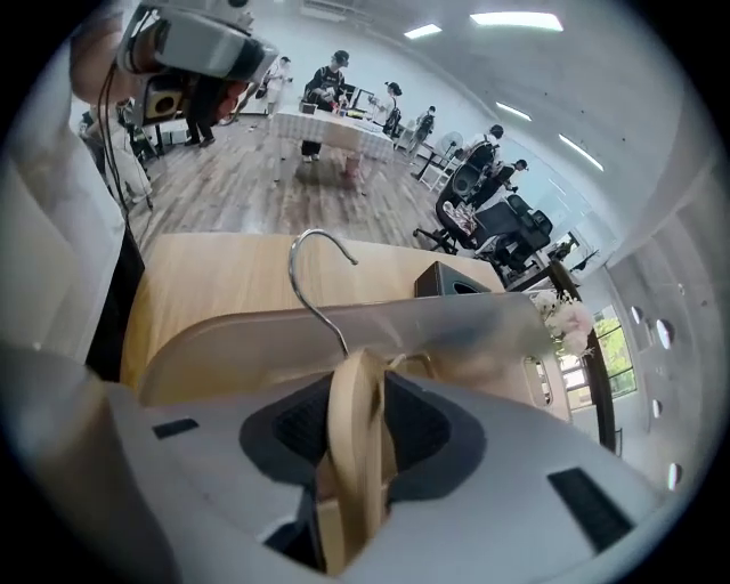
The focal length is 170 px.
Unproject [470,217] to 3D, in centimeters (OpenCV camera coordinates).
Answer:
(121.7, -82.7, 170.2)

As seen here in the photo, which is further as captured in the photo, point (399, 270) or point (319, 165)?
point (319, 165)

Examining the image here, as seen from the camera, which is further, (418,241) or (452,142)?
(452,142)

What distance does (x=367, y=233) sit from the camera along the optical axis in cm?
172.7

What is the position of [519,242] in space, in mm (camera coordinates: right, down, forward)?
(1871, -568, 1616)

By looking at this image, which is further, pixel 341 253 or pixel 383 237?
pixel 383 237

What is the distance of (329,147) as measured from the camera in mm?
2685

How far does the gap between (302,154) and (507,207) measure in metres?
2.85

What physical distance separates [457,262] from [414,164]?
4.79m

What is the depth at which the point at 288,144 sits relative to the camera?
2294mm

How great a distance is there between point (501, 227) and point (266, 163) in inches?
116.63

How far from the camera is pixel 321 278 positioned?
1.191ft

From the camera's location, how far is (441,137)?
3967 millimetres

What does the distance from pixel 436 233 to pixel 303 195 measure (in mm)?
1698

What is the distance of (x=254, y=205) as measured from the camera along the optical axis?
4.557 feet

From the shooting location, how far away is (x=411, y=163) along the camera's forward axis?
3916 millimetres

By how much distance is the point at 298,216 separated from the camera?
1505 millimetres

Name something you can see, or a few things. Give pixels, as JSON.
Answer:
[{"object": "translucent container", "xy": [478, 324]}, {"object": "wooden clothes hanger", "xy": [356, 457]}]
